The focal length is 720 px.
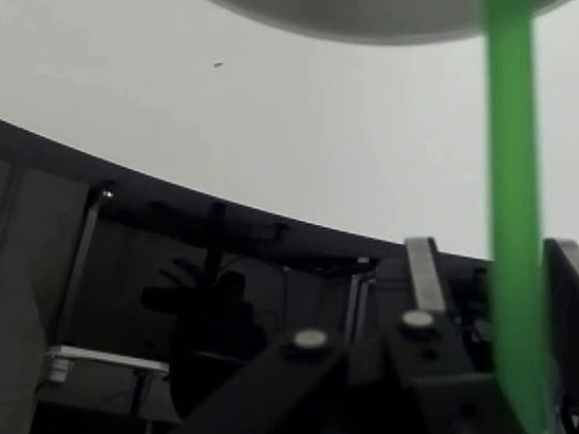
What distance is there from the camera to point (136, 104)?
1.548 ft

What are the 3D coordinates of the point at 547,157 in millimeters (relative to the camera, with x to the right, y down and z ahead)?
(159, -36, 432)

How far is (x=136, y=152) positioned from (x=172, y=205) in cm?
293.4

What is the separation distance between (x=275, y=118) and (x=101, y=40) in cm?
11.3

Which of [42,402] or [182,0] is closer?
[182,0]

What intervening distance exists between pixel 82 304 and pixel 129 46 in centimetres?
340.7

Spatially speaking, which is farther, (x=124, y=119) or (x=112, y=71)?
(x=124, y=119)

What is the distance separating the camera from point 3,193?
10.971 feet

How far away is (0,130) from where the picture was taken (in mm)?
2911

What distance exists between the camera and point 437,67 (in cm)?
35.6

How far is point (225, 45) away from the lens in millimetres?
377

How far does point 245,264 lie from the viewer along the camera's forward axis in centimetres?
420.2

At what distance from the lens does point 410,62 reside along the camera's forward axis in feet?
1.172

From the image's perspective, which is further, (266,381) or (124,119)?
(124,119)

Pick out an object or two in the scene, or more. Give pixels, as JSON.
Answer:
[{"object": "straw", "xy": [510, 115]}]

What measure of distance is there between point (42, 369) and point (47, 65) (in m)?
3.109

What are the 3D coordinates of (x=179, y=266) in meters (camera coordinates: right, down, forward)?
(-0.559, 0.254, 3.789)

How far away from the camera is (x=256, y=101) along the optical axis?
1.428 feet
